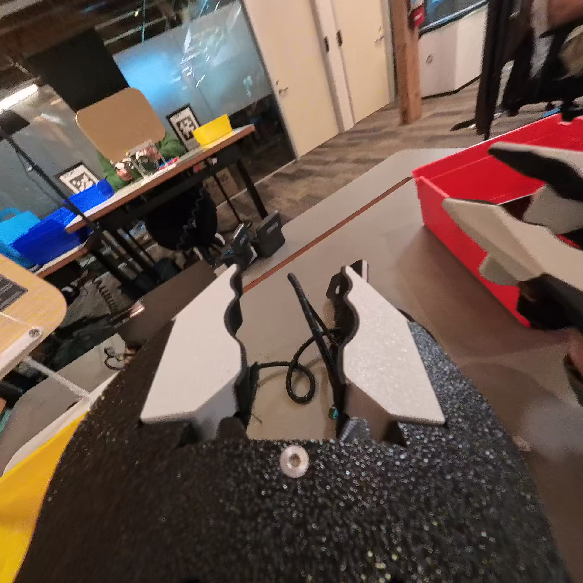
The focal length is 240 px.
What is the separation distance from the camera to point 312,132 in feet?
13.012

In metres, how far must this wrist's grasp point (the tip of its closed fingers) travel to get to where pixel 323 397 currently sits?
0.212

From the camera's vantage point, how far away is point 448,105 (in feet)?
10.176

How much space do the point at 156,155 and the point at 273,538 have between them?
6.000ft

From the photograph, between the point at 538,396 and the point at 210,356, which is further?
the point at 538,396

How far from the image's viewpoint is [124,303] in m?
2.276

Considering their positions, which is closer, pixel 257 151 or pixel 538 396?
pixel 538 396

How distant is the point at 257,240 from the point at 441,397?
0.544 meters

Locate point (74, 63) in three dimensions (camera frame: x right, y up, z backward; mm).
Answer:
(-897, 943, -1010)

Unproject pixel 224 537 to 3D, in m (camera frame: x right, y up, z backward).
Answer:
(-0.011, -0.041, -0.040)

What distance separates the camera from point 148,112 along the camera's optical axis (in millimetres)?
1261

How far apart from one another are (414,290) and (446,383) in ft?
1.073

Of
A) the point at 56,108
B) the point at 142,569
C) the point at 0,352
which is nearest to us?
the point at 142,569

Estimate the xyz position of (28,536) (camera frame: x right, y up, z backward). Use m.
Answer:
(-0.293, -0.273, -0.273)

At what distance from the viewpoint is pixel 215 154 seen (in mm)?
1523

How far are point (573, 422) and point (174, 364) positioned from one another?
1.032ft

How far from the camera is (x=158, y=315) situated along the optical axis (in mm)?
572

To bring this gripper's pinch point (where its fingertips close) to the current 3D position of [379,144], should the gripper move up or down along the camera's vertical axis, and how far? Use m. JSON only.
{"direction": "up", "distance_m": 1.823}

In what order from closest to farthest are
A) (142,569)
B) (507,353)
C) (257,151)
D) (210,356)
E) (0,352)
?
(142,569), (210,356), (507,353), (0,352), (257,151)

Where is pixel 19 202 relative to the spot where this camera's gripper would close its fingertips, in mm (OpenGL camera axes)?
(-3095, 992, -2631)

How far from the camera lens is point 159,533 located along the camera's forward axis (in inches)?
1.60

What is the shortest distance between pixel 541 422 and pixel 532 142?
0.424 meters

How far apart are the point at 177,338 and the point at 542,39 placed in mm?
2312

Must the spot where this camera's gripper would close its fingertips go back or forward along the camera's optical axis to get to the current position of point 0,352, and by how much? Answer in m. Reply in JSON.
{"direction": "forward", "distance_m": 0.179}

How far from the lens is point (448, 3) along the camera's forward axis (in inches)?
136.69

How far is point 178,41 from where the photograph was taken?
2.808 m

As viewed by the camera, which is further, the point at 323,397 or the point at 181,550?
the point at 323,397
